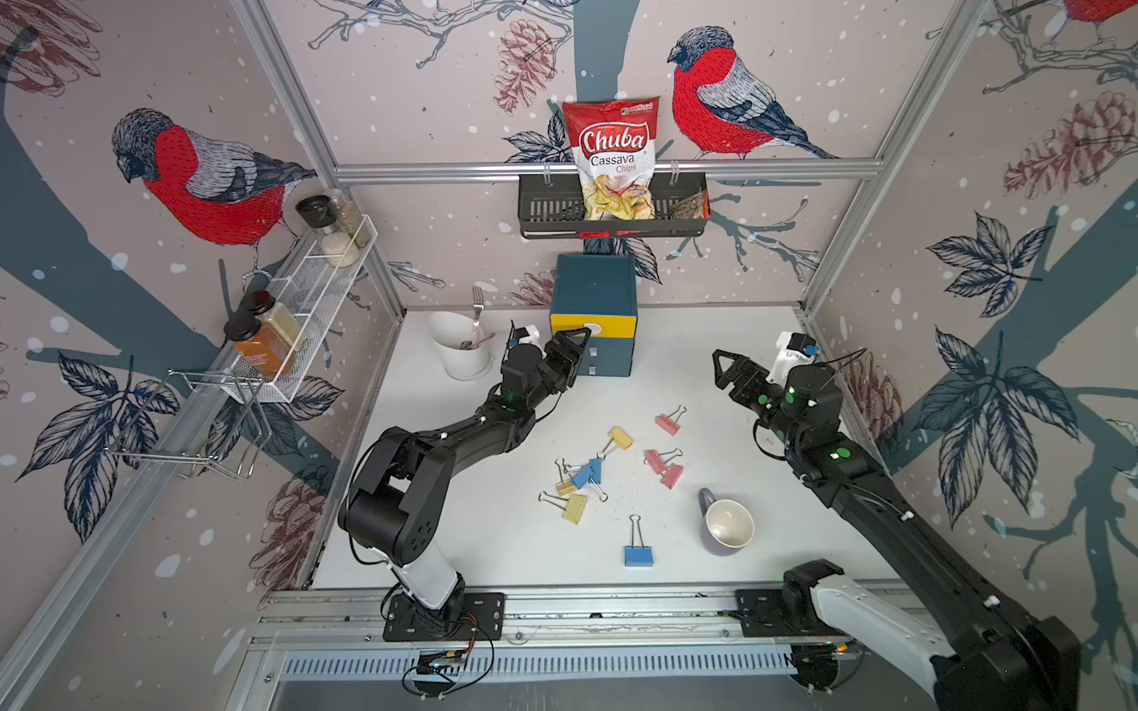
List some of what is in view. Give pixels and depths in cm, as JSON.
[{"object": "blue binder clip", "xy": [585, 471], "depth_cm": 90.5}, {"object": "yellow binder clip small", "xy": [565, 485], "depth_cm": 89.5}, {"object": "orange spice jar", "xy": [265, 351], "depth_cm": 65.4}, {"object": "brown spice jar", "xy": [348, 217], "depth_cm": 86.1}, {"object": "metal fork", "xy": [478, 292], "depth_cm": 103.4}, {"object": "yellow spice jar", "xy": [277, 316], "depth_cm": 67.6}]
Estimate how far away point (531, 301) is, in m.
1.266
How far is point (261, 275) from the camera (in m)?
0.778
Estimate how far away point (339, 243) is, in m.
0.848
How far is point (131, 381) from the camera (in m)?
0.557
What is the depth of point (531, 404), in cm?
74.5
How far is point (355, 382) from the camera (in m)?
1.126
